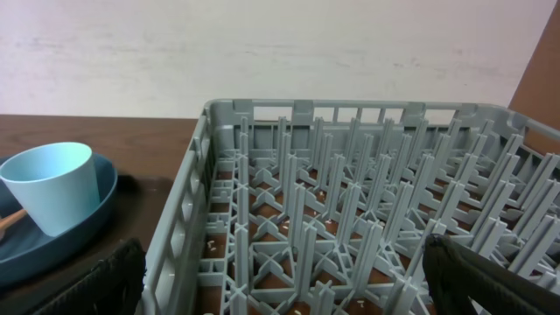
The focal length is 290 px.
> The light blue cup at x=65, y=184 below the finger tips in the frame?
no
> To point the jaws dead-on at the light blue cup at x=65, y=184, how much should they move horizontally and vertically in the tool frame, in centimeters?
left by 20.4 centimeters, then down by 6.4 centimeters
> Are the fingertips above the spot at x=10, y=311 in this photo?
yes
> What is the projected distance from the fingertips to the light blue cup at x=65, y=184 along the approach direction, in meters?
0.160 meters
